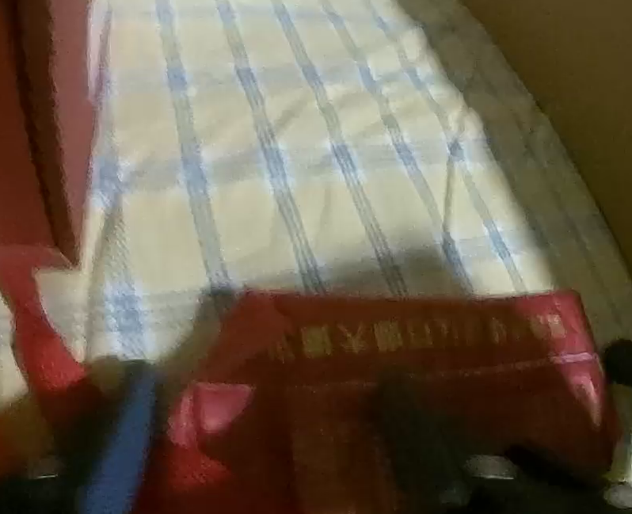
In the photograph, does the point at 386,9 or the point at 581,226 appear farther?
the point at 386,9

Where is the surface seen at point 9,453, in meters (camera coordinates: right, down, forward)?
(-0.076, 0.051, 0.099)

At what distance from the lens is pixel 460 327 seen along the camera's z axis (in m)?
0.16

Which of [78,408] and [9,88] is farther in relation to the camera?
[78,408]

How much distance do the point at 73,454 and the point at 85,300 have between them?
0.06 metres

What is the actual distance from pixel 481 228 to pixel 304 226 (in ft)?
0.26

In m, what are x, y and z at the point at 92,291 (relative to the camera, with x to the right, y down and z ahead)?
(-0.064, 0.010, 0.130)

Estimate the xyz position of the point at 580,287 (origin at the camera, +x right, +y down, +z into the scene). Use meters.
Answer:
(0.122, 0.014, 0.202)

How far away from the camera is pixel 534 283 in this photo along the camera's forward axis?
0.19m

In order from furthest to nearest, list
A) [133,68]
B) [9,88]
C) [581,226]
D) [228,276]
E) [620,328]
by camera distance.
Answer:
[581,226] > [620,328] > [133,68] > [228,276] > [9,88]

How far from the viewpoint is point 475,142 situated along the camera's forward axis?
0.22 meters

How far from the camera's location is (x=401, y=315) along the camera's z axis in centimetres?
15.2

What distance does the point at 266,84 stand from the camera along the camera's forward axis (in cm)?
19.3

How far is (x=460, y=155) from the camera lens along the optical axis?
0.21 meters

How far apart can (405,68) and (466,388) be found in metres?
0.16

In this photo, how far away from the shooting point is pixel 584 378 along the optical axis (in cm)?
16.4

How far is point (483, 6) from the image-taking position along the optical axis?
291mm

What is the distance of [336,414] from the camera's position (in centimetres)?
12.9

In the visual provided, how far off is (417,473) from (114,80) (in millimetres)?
168

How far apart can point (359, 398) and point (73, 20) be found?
117mm

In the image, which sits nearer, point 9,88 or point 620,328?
point 9,88

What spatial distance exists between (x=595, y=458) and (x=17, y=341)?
197 millimetres

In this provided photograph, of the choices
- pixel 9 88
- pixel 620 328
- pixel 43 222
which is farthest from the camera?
pixel 620 328
